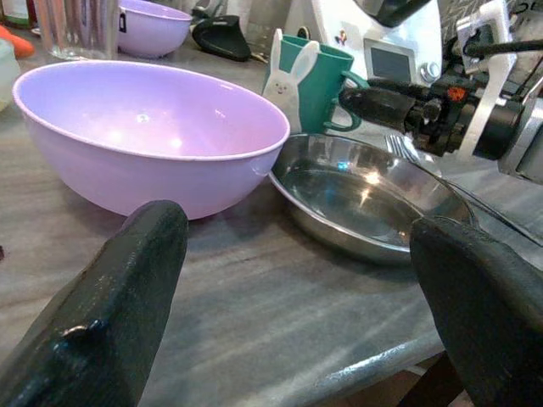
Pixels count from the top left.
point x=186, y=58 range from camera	55.5 cm
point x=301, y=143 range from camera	28.0 cm
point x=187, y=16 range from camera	52.6 cm
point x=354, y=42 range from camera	56.2 cm
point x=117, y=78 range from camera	22.6 cm
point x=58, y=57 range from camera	32.4 cm
